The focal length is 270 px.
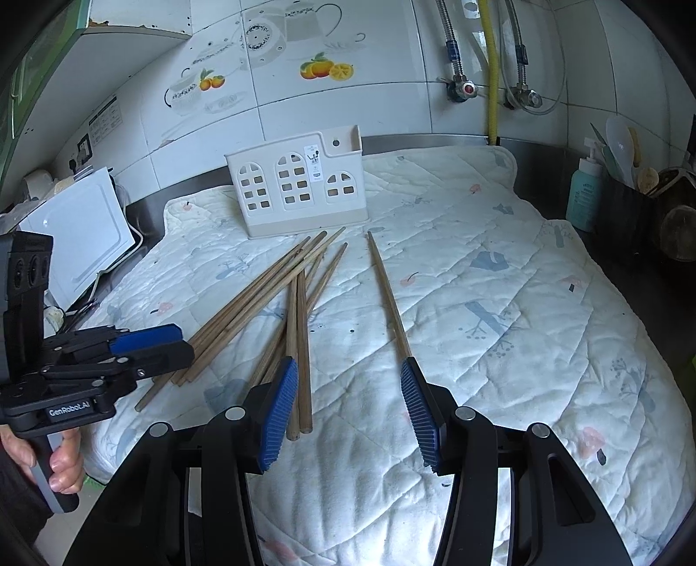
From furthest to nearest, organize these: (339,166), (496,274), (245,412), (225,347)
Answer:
(339,166), (496,274), (225,347), (245,412)

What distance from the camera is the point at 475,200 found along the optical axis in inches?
16.09

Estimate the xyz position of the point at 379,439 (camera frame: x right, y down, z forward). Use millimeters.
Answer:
(19, 82, 138)

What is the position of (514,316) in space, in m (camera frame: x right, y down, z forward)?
(0.140, 0.017, 0.192)

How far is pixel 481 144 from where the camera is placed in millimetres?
398

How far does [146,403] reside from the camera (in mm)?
171

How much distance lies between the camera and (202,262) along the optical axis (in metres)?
0.365

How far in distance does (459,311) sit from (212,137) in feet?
1.920

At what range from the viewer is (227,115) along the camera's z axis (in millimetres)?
426

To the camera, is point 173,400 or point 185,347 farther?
point 173,400

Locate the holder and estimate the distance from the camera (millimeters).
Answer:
[299, 191], 348 millimeters

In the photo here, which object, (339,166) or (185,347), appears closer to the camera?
(185,347)

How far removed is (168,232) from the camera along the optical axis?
545mm

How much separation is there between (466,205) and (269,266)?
1.057ft

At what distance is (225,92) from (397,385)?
0.602 m

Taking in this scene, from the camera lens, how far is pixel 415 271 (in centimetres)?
26.4

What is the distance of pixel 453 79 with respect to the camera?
331 millimetres

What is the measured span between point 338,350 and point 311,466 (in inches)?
3.56
